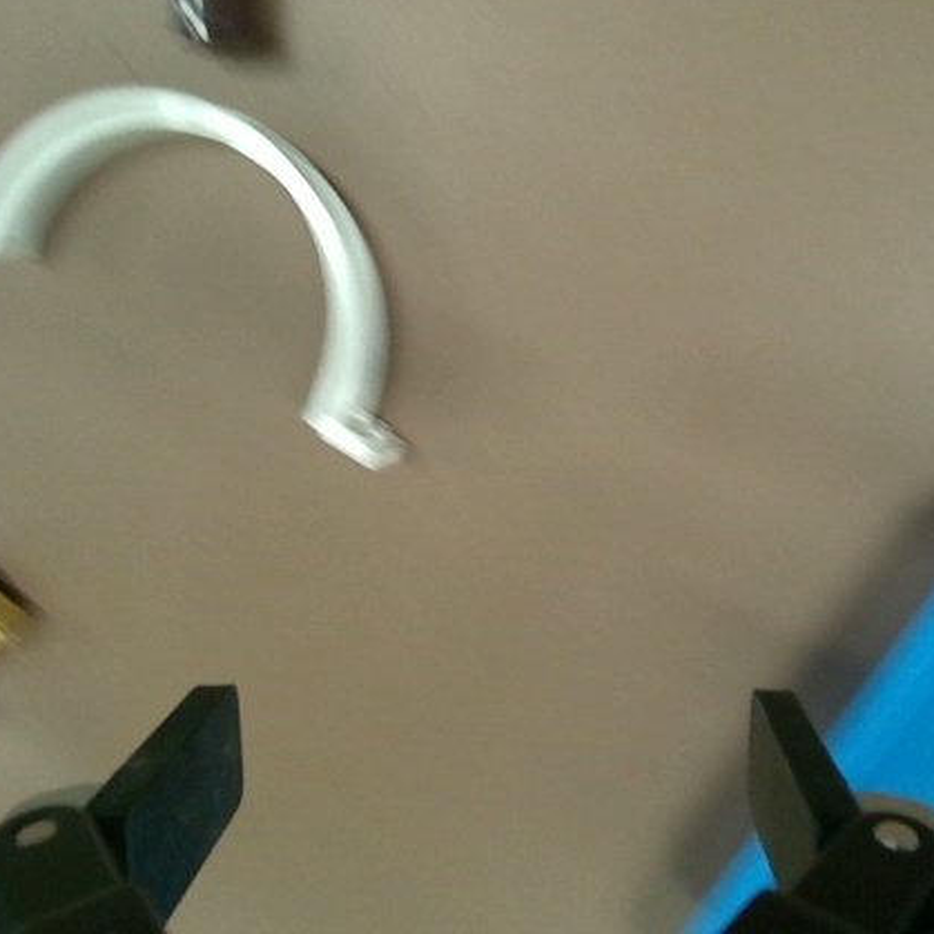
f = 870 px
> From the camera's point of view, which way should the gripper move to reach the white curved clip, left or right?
left
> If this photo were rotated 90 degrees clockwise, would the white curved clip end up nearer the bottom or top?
top
